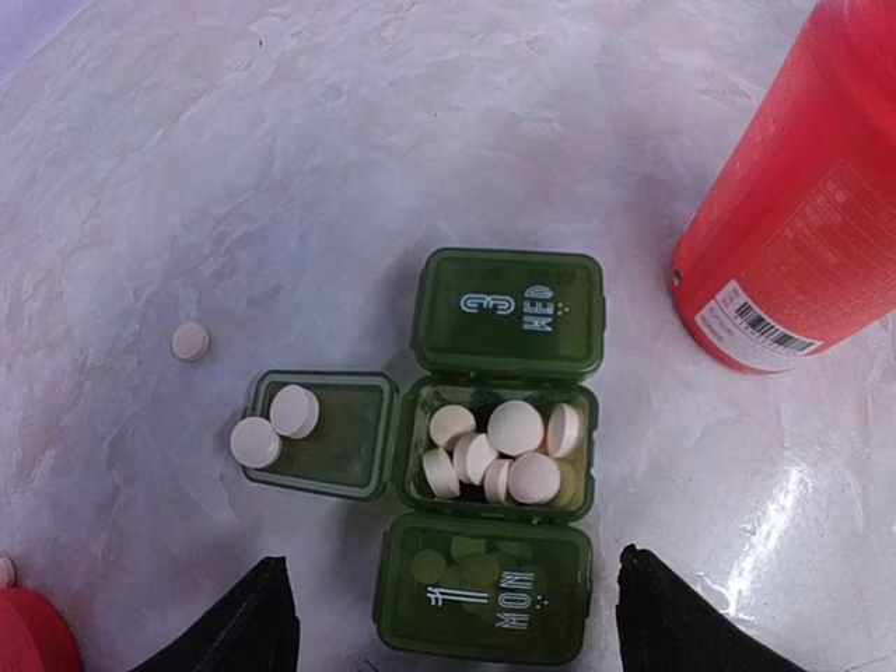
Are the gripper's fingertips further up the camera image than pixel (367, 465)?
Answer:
No
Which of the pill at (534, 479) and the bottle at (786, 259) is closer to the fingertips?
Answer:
The pill
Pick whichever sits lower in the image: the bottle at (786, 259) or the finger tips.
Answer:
The finger tips
